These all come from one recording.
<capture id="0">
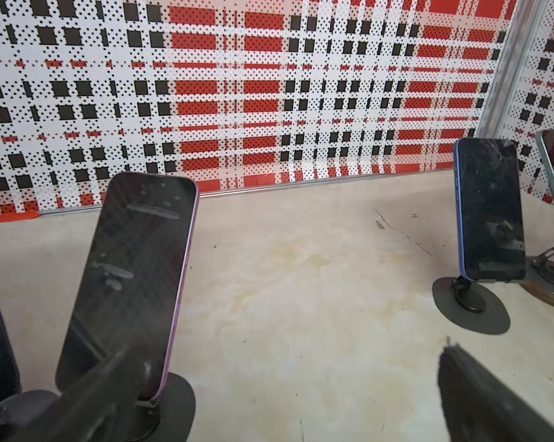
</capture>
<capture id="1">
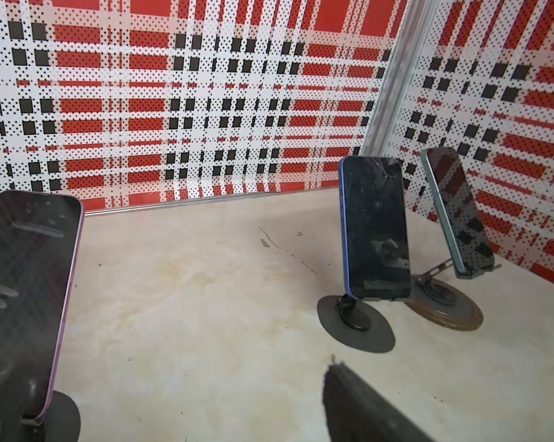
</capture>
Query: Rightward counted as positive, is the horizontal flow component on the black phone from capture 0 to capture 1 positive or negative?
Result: negative
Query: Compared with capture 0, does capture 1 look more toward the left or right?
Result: right
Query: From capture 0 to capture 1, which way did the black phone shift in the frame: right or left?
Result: left
